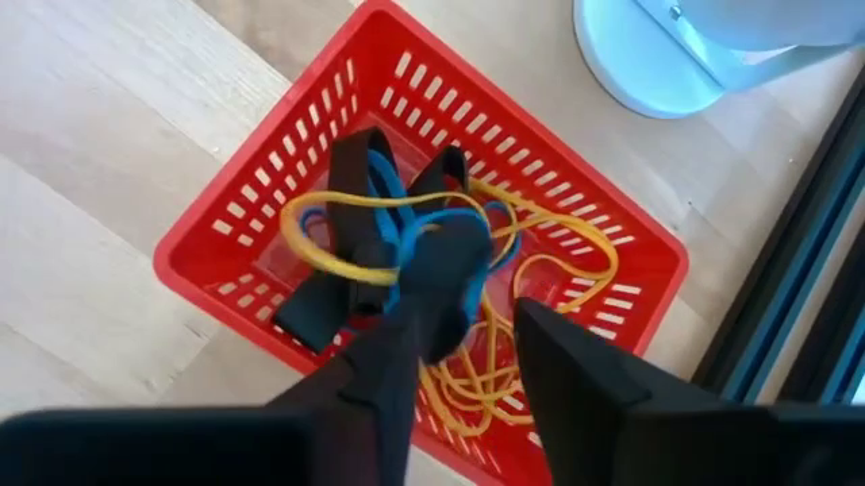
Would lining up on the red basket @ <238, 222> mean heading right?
No.
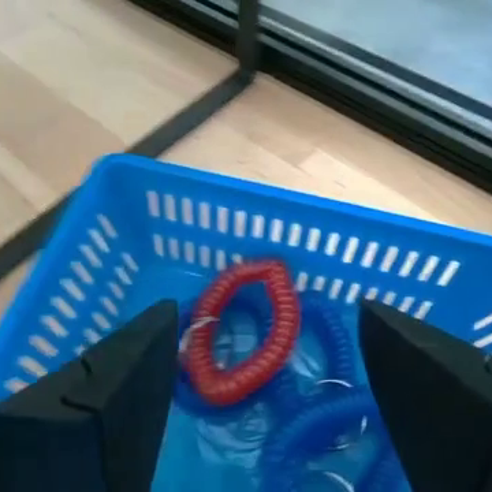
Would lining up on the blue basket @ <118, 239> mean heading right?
No.
